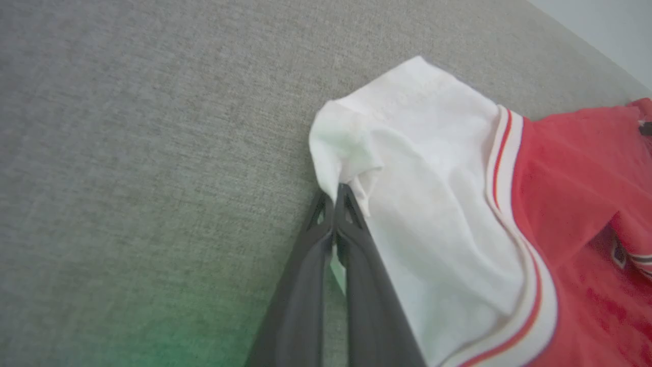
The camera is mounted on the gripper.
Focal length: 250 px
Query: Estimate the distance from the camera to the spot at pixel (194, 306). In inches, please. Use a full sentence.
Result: The spot at pixel (194, 306) appears at a camera distance of 3.0 inches.
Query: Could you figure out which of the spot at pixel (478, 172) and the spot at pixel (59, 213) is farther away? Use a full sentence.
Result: Of the spot at pixel (478, 172) and the spot at pixel (59, 213), the one sitting further away is the spot at pixel (478, 172).
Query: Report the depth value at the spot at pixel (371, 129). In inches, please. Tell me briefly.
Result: The depth of the spot at pixel (371, 129) is 4.2 inches.
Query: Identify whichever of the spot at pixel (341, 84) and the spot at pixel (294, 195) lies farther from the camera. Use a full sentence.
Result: Of the pair the spot at pixel (341, 84) and the spot at pixel (294, 195), the one farther out is the spot at pixel (341, 84).
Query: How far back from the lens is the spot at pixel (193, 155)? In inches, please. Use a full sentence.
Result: Looking through the camera, the spot at pixel (193, 155) is about 3.5 inches away.
